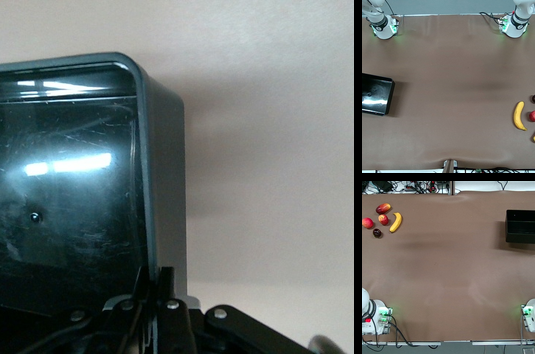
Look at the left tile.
How far is point column 231, row 100 from me, looking through this camera? In metres, please.
0.264
How far from the camera would you say the box at column 49, row 206 is? In metres, please.
0.298
Between point column 335, row 168 and point column 141, row 288, which is at greater depth?
point column 335, row 168
Let me know the depth of point column 135, row 222. In metres, please.
0.279
Would you say point column 256, row 30 sits under 0.4 m away from the camera?
yes
Which is closer to the camera if you compare point column 281, row 87 and point column 239, row 307?
point column 281, row 87
If you measured straight from point column 281, row 87 to the box at column 49, row 206 with a ruler, what would you get? In metres, please.
0.256
